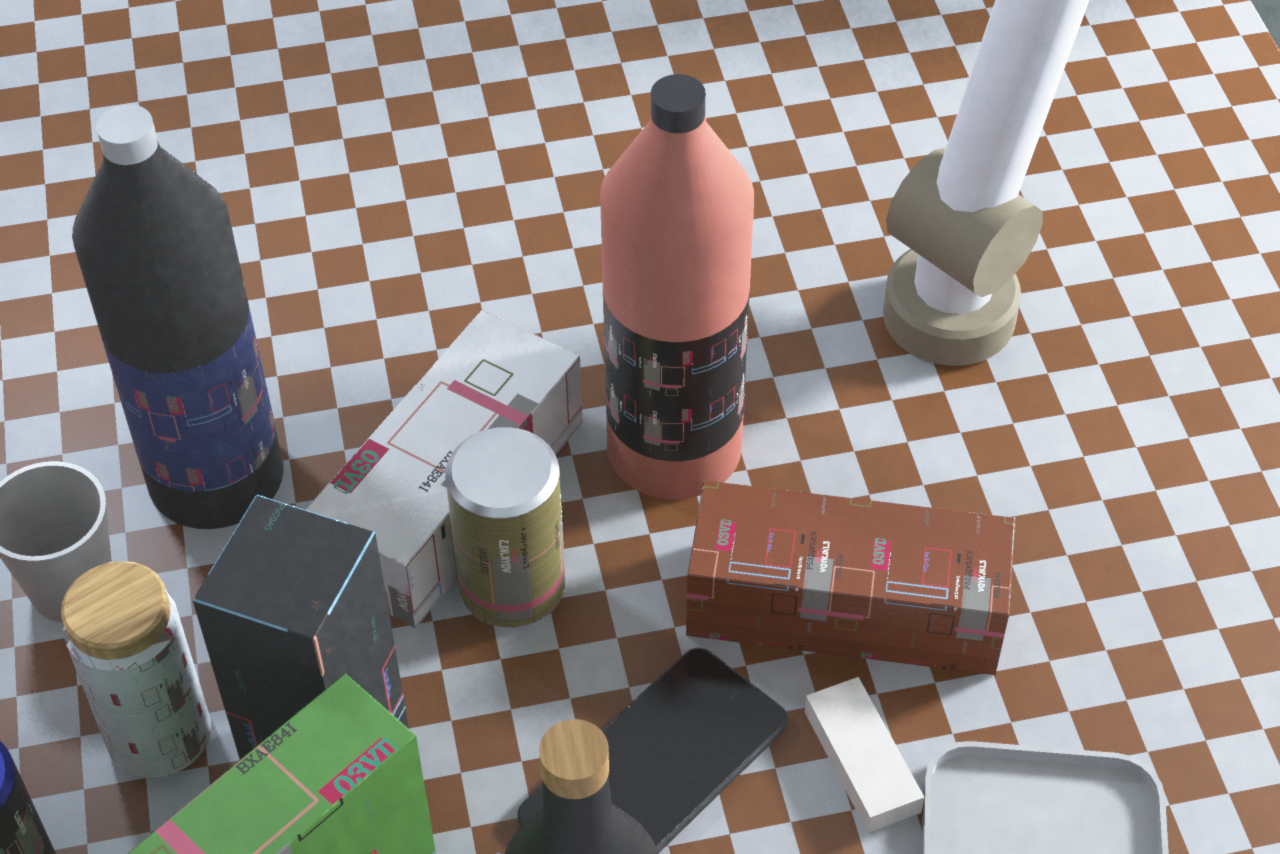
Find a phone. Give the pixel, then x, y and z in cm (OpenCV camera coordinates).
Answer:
(683, 743), at (2.5, 18.5, 128.5)

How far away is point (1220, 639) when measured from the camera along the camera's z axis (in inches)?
52.64

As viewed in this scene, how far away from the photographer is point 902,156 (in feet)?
5.240

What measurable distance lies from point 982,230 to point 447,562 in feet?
1.295

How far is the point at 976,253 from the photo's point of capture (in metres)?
1.384

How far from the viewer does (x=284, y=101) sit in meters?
1.637

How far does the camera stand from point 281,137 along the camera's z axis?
161.3cm

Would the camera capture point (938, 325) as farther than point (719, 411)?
Yes

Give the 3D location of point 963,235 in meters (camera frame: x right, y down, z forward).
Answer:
(0.205, -0.121, 1.388)

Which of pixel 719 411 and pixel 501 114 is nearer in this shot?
pixel 719 411

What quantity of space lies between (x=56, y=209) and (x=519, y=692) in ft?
1.743

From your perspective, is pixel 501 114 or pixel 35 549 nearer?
pixel 35 549

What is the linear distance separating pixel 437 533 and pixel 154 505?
8.32 inches

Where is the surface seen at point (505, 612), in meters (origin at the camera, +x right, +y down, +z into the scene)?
(-0.081, 0.112, 1.327)

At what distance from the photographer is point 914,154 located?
1598mm

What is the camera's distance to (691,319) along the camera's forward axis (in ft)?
4.165

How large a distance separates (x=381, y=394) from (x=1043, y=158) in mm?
515

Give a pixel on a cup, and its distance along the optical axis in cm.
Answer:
[51,525], 135.5 cm

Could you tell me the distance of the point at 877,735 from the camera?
50.21 inches
